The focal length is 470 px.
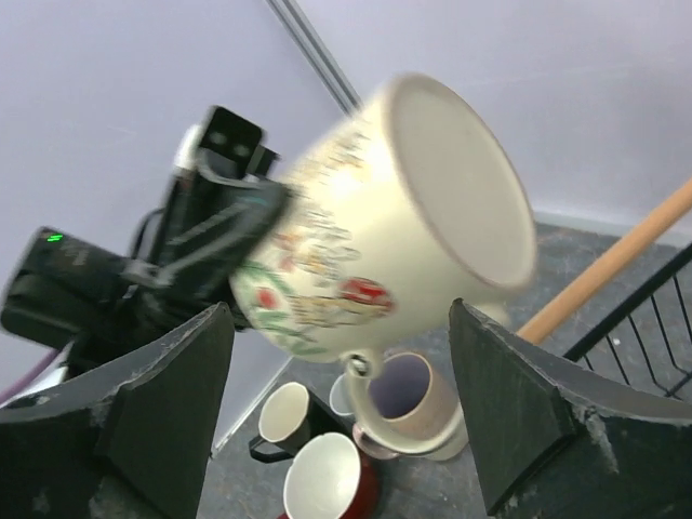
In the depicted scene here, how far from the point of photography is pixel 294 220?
0.624 ft

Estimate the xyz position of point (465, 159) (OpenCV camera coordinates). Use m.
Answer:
(0.049, -0.041, 0.191)

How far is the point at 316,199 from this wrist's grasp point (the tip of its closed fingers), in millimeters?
53

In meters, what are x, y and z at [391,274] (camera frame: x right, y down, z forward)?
(0.017, 0.005, 0.169)

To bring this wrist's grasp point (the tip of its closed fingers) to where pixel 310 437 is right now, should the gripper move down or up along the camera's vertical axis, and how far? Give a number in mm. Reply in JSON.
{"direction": "down", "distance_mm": 210}

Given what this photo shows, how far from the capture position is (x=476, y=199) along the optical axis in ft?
0.605

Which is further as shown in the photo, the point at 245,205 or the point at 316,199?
the point at 245,205

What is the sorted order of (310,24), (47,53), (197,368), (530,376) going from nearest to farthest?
(530,376)
(197,368)
(47,53)
(310,24)

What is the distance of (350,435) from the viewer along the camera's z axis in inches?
23.29

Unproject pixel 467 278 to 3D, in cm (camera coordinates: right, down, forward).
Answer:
(4.3, 0.7, 16.4)

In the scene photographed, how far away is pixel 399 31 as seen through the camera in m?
0.664

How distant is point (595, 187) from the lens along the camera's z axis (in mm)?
639

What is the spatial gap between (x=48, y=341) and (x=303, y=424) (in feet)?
1.179

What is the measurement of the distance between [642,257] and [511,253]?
0.506 metres

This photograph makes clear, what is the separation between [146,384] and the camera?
8.5 centimetres

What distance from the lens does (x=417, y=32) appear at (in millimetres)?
643

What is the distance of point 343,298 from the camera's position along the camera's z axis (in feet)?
0.605

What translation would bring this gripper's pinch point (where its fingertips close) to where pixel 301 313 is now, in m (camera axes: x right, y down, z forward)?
(-0.017, 0.006, 0.050)

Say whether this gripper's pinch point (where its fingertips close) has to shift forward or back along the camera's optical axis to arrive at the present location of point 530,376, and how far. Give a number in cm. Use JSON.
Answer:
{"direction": "back", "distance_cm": 6.3}

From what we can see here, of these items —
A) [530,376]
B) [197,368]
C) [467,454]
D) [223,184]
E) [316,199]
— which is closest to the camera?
[530,376]

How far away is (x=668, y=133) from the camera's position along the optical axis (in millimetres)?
504

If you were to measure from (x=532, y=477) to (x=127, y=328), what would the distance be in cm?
27.9

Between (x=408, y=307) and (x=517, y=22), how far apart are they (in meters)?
0.479

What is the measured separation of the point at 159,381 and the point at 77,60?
28.29 inches

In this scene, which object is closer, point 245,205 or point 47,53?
point 245,205

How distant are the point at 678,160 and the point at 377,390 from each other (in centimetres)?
42.9

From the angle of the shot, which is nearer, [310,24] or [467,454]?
[467,454]
